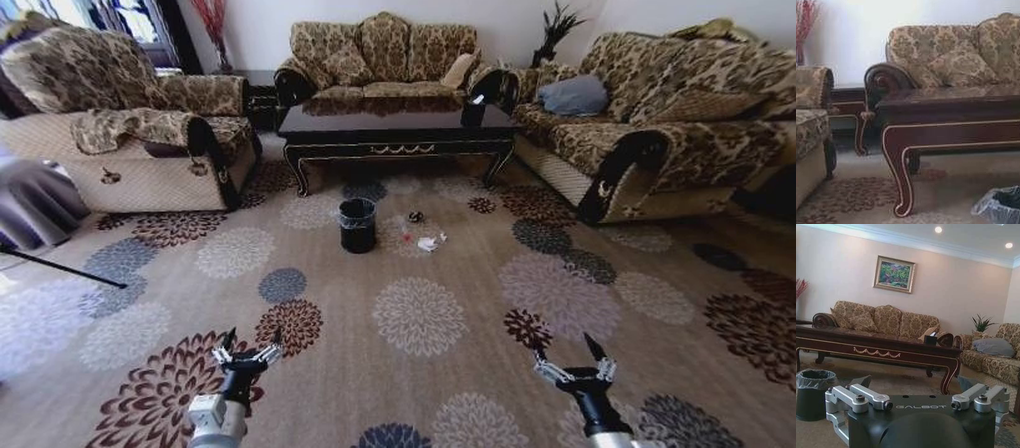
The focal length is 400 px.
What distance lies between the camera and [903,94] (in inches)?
82.77

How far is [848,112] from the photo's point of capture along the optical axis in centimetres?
296.4

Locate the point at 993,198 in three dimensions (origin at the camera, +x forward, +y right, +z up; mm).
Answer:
(1197, 262, -265)

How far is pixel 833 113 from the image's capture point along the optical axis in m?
2.641

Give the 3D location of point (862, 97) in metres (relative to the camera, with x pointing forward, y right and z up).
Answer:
(2.947, -0.318, 0.094)

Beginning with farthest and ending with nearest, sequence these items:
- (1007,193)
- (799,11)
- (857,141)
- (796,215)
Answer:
(799,11), (857,141), (796,215), (1007,193)

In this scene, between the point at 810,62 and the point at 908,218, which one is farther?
the point at 810,62

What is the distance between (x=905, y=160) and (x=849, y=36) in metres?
2.257

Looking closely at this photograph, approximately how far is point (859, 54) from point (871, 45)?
0.131m

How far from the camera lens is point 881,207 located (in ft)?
6.207

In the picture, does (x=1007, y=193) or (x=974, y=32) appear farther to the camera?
(x=974, y=32)

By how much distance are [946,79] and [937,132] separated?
151.1cm

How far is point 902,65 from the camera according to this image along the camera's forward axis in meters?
2.941

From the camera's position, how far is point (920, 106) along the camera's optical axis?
1.660 m

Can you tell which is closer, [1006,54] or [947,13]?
[1006,54]

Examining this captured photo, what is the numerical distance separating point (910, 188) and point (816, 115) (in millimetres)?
617

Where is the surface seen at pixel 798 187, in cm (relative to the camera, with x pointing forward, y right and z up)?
(184.3, -49.9, -34.8)

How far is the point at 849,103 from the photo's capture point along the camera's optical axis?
116.73 inches

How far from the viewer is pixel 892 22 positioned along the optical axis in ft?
12.166

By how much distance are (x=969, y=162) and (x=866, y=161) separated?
73.5 cm

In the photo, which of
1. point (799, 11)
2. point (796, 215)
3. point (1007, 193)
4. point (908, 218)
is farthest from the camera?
point (799, 11)

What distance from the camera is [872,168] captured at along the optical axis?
2650mm

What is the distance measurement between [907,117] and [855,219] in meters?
0.508
